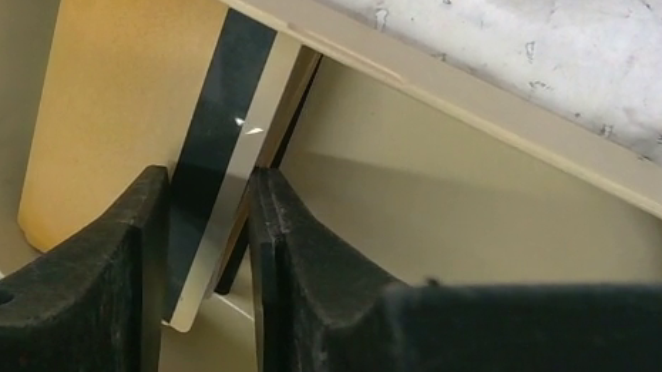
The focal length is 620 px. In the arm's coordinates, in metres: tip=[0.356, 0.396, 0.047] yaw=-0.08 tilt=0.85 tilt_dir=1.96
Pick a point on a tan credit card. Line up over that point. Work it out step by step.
Tan credit card: at (175, 81)
Where the gripper would land: (212, 180)
Error right in the picture ~ -0.007 m
Error up in the picture ~ 0.024 m
Picture right, in the arm's axes = (cos(yaw), sin(yaw)) = (cos(-0.08), sin(-0.08)) = (0.997, -0.080)
Picture up, in the arm's axes = (-sin(yaw), cos(yaw)) = (0.080, 0.997)
Move = error right * picture right + error up * picture up = -0.007 * (0.997, -0.080) + 0.024 * (0.080, 0.997) = (-0.005, 0.024) m
Goal = tip + move = (0.356, 0.396) + (-0.005, 0.024) = (0.351, 0.420) m
Length of the move = sqrt((-0.005)**2 + 0.024**2) = 0.025 m
Already lined up (within 0.02 m)? 0.025 >= 0.02, so no
